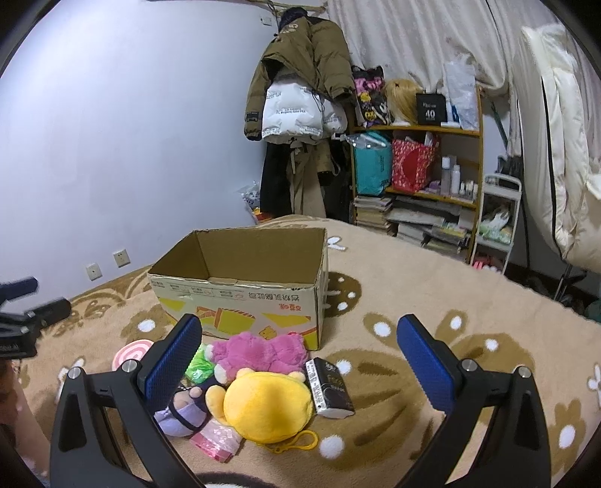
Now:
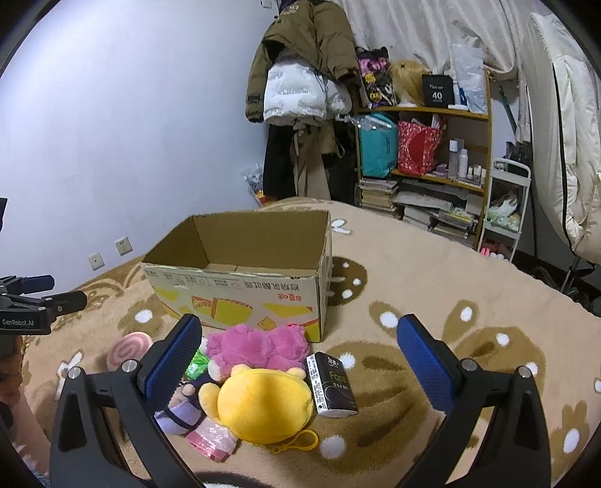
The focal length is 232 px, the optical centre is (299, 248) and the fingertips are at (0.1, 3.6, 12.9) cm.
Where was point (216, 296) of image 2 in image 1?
[221, 307]
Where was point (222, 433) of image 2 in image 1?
[226, 434]
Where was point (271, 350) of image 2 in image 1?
[273, 355]
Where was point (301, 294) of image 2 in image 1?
[300, 305]
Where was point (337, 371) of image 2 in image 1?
[335, 375]
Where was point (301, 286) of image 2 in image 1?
[301, 297]
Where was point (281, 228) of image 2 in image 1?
[280, 244]
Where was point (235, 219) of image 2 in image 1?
[236, 234]
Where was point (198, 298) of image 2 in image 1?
[203, 308]
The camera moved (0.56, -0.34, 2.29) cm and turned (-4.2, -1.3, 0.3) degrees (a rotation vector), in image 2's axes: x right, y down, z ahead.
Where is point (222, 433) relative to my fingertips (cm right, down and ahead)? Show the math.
Match in image 1: (226, 434)
Lens distortion: significant, but it mostly cancels in the depth
Without the rotation = (226, 434) rotated by (4.2, 1.3, -0.3) degrees = (236, 407)
Disparity in y = 407 − 433 = -26 px
Pixels from centre = 407 − 248 = 159 px
Depth = (focal length × move down − pixels from centre × move ahead) / disparity = (232 × (-0.34) − 159 × 2.29) / (-26) = (-78.88 − 364.11) / (-26) = -442.99 / (-26) = 17.0 cm
Right of the camera ≈ -7.8 cm
Down from the camera ≈ 18.7 cm
From the fingertips = (right, down, depth) − fingertips = (-7.8, 18.7, 17.0) − (0.1, 3.6, 12.9) = (-7.9, 15.1, 4.1) cm
If I closed now, would that point be between the fingertips? no
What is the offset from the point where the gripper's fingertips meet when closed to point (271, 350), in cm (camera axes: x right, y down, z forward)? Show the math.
Match in image 1: (273, 355)
Lens distortion: too large to triangulate
Estimated depth ≈ 21.7 cm
Right of the camera ≈ -2.8 cm
Down from the camera ≈ 10.2 cm
From the fingertips = (right, down, depth) − fingertips = (-2.8, 10.2, 21.7) − (0.1, 3.6, 12.9) = (-2.9, 6.6, 8.8) cm
If I closed now, would that point be between the fingertips? no
